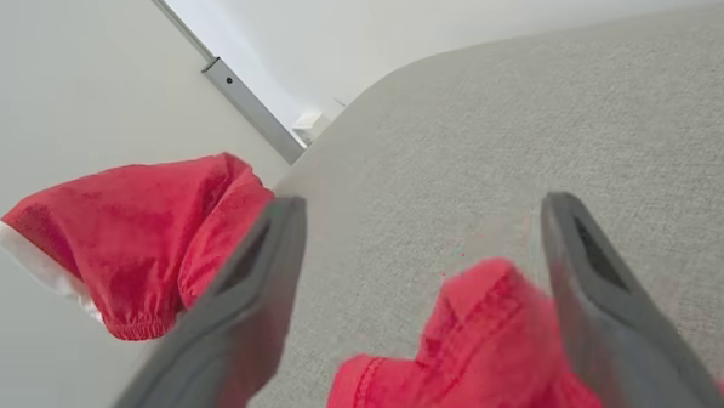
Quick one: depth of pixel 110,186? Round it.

It's roughly 47cm from the lens.

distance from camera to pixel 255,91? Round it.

That's 111cm.

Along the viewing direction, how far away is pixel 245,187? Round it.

The camera is 46cm from pixel 245,187.

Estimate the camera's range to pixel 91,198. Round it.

About 46cm from the camera.

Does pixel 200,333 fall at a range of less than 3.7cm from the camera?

nope

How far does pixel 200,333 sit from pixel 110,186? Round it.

Approximately 42cm.

